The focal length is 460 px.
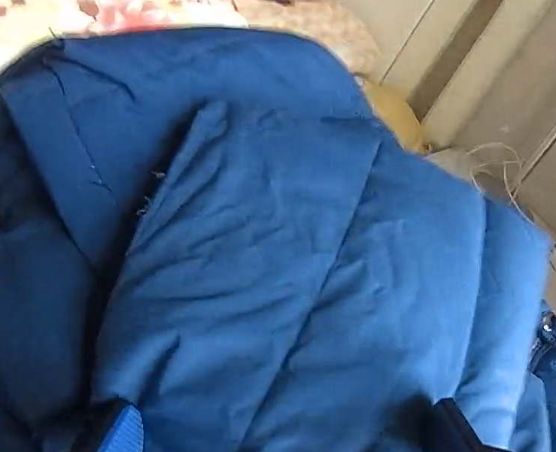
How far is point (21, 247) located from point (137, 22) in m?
0.26

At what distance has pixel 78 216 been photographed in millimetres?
152

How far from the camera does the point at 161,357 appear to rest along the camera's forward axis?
0.11 metres

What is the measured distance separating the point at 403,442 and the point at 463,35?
94.0 centimetres

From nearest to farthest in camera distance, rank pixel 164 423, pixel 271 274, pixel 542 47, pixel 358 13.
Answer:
pixel 164 423, pixel 271 274, pixel 542 47, pixel 358 13

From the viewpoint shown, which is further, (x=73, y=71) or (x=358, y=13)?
(x=358, y=13)

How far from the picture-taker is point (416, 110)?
3.162ft

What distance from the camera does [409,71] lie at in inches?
37.24

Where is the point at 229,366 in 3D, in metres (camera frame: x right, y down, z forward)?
(-0.013, 0.036, 0.117)

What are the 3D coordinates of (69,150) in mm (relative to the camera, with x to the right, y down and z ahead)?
(-74, -29, 154)

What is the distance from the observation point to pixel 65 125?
15.4 centimetres

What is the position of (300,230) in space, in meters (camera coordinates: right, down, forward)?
(0.007, 0.001, 0.140)

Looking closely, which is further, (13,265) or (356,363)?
(13,265)

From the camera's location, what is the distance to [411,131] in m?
0.88

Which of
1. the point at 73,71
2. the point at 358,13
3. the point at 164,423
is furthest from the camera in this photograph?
the point at 358,13

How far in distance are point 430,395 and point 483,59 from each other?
0.89 meters

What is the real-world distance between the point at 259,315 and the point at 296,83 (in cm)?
12.7

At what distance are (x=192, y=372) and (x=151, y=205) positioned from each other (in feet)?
0.17

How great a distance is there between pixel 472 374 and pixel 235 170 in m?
0.10

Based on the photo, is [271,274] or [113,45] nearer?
[271,274]

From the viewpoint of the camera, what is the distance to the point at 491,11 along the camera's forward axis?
2.627 feet

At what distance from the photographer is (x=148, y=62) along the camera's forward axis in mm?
176

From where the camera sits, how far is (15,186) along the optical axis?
166 millimetres
